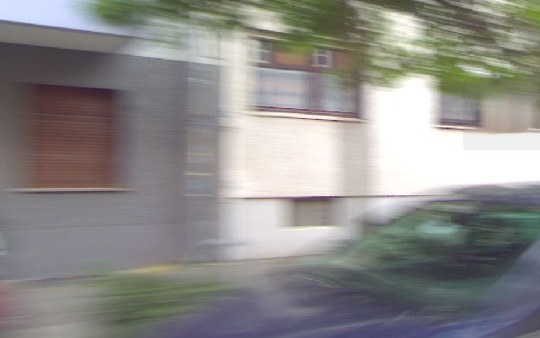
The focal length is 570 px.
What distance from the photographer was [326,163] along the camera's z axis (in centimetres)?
926

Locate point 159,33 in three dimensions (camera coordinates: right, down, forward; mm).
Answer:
(-1499, -1776, 7917)

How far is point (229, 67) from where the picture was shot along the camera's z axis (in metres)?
8.34

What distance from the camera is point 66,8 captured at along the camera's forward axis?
20.6 feet

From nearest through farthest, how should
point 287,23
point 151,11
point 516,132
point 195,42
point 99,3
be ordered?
point 99,3
point 151,11
point 287,23
point 195,42
point 516,132

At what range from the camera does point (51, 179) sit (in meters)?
7.45

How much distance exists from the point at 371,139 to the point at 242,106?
2445mm

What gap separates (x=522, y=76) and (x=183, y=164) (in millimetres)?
4590

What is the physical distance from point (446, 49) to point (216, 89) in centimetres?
353

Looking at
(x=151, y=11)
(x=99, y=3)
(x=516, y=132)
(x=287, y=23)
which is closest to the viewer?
(x=99, y=3)

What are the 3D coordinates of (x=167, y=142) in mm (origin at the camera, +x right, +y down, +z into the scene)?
(-1404, -355, 8057)

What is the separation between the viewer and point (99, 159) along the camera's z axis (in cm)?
770

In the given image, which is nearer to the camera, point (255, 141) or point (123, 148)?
point (123, 148)

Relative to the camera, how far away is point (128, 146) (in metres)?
7.80

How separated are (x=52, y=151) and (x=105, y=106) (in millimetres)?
865

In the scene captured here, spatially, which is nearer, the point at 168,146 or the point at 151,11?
the point at 151,11

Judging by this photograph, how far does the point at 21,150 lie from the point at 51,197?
67 cm

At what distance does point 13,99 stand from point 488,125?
8.32m

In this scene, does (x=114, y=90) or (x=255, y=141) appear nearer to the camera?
(x=114, y=90)

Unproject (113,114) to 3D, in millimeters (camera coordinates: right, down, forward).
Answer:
(-2075, -701, 7787)

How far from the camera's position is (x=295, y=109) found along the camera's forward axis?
30.0 ft

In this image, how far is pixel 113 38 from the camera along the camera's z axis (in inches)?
268

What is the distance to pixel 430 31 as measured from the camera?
5.81 meters
